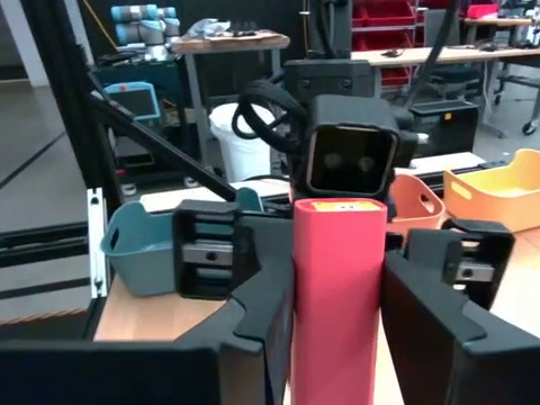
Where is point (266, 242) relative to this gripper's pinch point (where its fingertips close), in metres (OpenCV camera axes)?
(-0.022, 0.000, 0.070)

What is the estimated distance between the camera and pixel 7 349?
1.48 inches

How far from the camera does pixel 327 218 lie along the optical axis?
3.63 inches

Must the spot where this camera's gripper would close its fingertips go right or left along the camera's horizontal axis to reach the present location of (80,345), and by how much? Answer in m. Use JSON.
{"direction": "left", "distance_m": 0.039}

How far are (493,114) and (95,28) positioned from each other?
4238 mm

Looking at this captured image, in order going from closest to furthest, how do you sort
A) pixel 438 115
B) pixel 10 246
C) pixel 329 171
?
pixel 329 171 < pixel 10 246 < pixel 438 115

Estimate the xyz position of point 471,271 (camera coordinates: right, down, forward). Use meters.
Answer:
(0.111, 0.038, 0.191)

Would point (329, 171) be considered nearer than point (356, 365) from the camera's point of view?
No

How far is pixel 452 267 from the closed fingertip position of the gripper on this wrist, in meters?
0.107

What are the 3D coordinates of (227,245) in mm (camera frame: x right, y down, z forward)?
(-22, 23, 195)

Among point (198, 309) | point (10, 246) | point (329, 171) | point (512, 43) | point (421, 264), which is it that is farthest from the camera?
point (512, 43)

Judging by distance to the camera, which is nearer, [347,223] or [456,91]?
[347,223]

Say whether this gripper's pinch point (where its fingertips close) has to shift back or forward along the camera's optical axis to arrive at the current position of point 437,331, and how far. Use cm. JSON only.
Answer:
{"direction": "back", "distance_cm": 4.6}

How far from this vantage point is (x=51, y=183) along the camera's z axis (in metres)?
2.905

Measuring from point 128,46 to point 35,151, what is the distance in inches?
74.67

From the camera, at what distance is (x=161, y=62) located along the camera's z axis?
90.60 inches

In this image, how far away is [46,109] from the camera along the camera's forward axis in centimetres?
484.8

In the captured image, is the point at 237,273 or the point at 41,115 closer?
the point at 237,273

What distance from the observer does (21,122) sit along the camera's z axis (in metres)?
4.467

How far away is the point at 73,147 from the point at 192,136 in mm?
2301

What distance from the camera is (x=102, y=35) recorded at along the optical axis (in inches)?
149.26

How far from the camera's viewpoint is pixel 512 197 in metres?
0.477

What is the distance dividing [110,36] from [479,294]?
4026 millimetres

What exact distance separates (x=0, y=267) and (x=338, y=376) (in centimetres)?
64.1

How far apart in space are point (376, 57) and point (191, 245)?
316.8 centimetres

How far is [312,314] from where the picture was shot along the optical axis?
0.094m

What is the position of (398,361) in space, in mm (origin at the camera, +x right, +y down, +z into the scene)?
(30, 36, 81)
